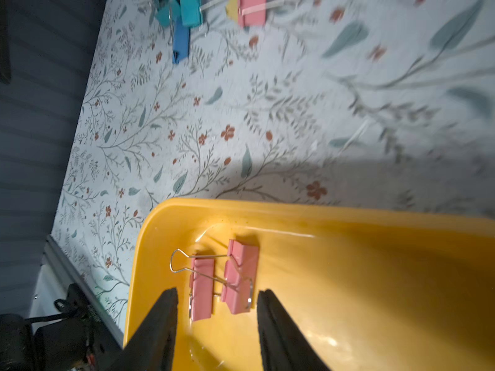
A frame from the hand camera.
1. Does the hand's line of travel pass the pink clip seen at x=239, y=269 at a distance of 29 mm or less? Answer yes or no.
no
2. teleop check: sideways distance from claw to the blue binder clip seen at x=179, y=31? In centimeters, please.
left: 6 cm
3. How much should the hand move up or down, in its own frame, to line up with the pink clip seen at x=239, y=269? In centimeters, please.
down: 5 cm
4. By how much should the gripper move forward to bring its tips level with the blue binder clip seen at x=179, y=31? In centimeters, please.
27 cm
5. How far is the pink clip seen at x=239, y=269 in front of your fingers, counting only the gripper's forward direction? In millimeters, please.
57 mm
